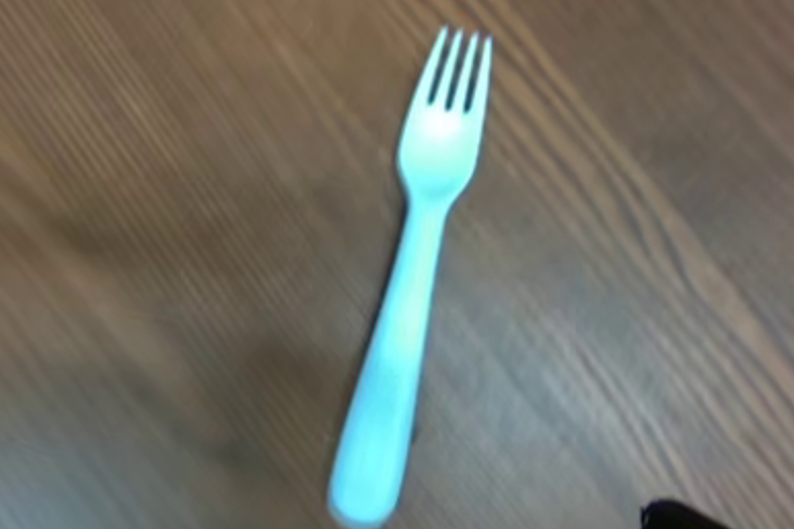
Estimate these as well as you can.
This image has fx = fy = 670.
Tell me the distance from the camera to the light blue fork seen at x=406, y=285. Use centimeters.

roughly 21 centimetres

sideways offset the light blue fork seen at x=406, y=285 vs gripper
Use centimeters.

3 centimetres to the right

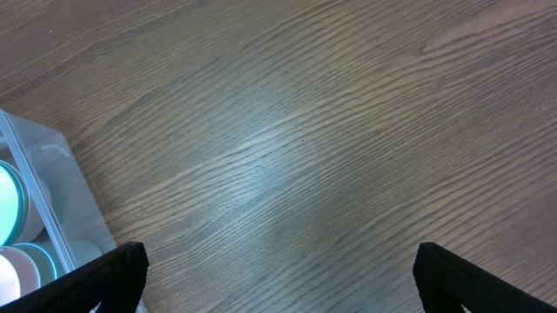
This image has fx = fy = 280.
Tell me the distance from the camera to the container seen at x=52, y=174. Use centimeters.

roughly 31 centimetres

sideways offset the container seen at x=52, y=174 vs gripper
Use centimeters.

25 centimetres to the left

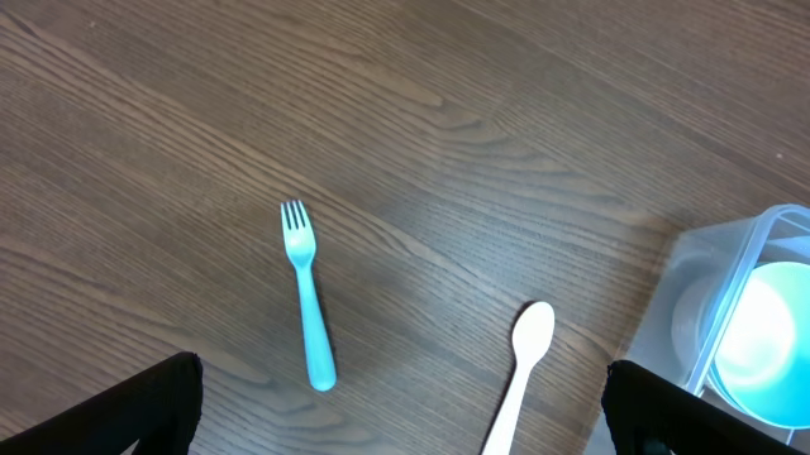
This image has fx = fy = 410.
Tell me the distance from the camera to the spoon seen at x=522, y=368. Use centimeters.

roughly 34 centimetres

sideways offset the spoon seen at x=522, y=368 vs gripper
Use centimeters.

10 centimetres to the right

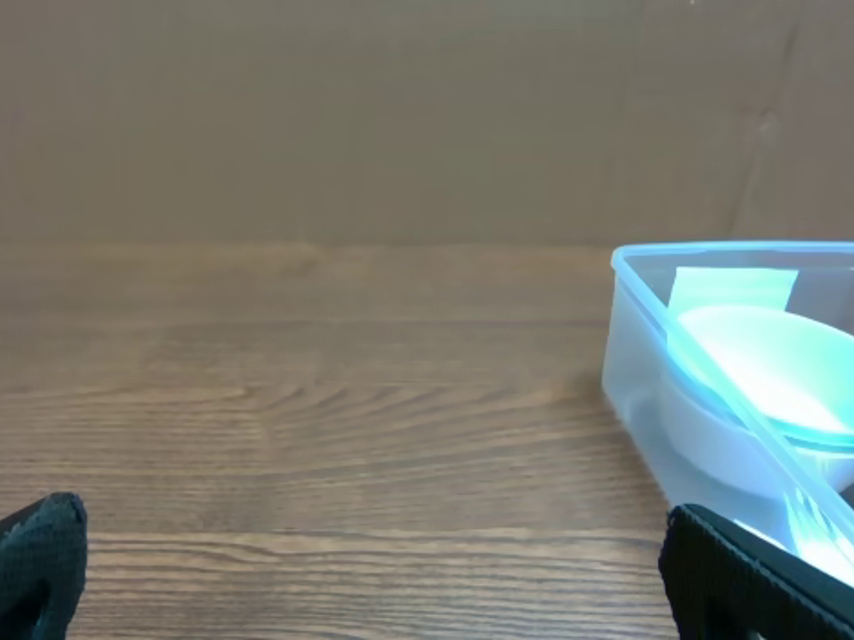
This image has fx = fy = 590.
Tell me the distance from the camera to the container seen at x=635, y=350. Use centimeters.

roughly 35 centimetres

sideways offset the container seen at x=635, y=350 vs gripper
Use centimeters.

15 centimetres to the right

